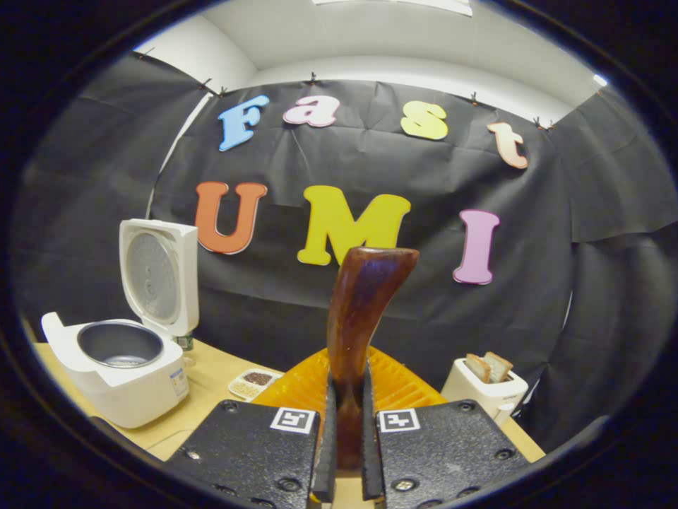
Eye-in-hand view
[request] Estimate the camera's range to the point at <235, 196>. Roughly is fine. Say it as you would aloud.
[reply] seven hundred sixty-two millimetres
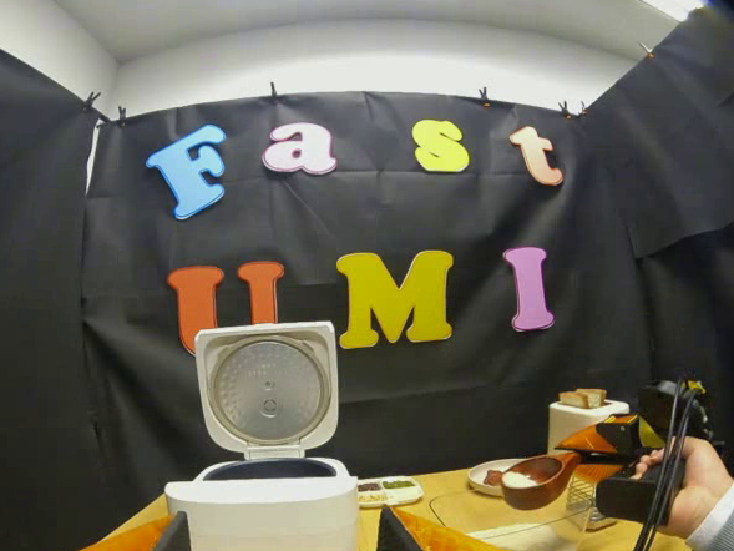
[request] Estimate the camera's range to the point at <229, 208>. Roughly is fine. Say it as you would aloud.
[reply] one thousand forty-two millimetres
